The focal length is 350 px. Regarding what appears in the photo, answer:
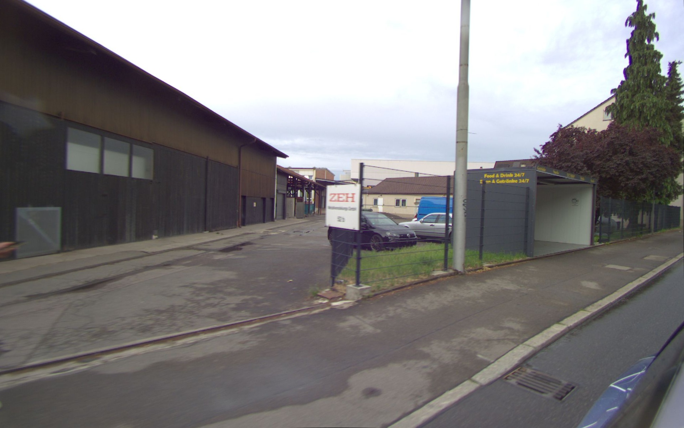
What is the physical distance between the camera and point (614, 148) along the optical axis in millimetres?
17515

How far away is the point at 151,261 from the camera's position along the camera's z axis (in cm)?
1002

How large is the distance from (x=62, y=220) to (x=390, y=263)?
9.64m

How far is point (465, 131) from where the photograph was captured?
7.09 metres

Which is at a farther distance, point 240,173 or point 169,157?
point 240,173

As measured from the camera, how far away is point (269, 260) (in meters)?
10.4

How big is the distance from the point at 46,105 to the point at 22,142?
1.34 meters

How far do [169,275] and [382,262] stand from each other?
16.1ft

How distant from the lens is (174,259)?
34.6 ft

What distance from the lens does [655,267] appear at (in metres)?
9.36

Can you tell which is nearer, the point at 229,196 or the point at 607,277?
the point at 607,277

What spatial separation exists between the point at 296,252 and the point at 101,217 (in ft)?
21.8

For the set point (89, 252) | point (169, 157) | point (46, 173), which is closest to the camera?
point (46, 173)

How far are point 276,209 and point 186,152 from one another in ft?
54.0

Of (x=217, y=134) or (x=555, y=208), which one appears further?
(x=217, y=134)

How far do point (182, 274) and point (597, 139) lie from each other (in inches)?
839

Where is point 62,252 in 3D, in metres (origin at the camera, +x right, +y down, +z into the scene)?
(-8.01, 1.19, 10.29)

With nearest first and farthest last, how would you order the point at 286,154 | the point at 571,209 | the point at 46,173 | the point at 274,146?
the point at 46,173, the point at 571,209, the point at 274,146, the point at 286,154

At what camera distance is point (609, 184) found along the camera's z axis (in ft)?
59.3

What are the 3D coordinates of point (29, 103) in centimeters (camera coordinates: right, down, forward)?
(-811, -269, 932)

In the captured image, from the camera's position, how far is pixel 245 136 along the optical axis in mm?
23428

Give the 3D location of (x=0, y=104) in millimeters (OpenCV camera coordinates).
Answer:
(-8128, -2448, 8529)

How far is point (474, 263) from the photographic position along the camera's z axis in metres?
7.76
